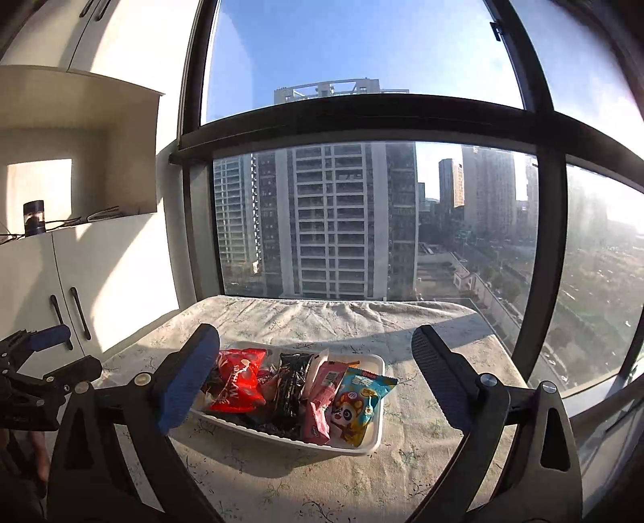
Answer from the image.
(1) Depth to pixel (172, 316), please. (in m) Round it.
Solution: about 0.72 meters
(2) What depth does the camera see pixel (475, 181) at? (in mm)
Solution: about 578 millimeters
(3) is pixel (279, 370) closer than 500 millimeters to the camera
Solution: yes
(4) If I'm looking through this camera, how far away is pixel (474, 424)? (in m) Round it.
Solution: about 0.05 meters
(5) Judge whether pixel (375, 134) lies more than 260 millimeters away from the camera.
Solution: yes
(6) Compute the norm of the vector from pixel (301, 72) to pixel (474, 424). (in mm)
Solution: about 844 millimeters
